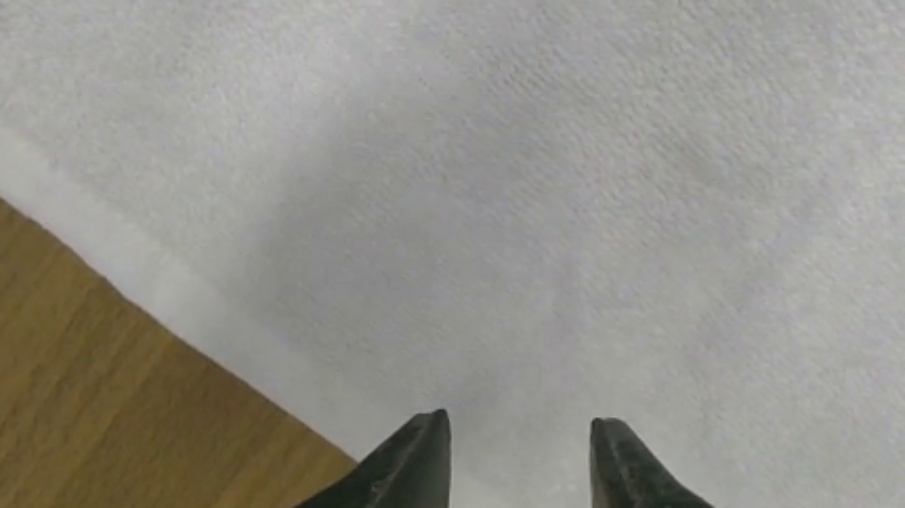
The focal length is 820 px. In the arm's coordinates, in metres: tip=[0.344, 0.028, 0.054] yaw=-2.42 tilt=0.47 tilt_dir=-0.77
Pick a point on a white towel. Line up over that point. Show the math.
White towel: pixel (780, 145)
Going straight down, the gripper lands at: (531, 339)
Offset right in the picture ≈ 0.051 m
Offset up in the picture ≈ 0.044 m
Picture right, in the arm's axes = (cos(yaw), sin(yaw)) = (cos(-2.42), sin(-2.42)) = (-0.751, -0.661)
Picture up, in the arm's axes = (-sin(yaw), cos(yaw)) = (0.661, -0.751)
Move = offset right · picture right + offset up · picture up = 0.051 · (-0.751, -0.661) + 0.044 · (0.661, -0.751) = (-0.009, -0.067) m
New position = tip + move = (0.344, 0.028) + (-0.009, -0.067) = (0.335, -0.039) m
Length of the move = √((-0.009)² + (-0.067)²) = 0.068 m
Lined up before moving (within 0.02 m)? 0.068 ≥ 0.02, so no
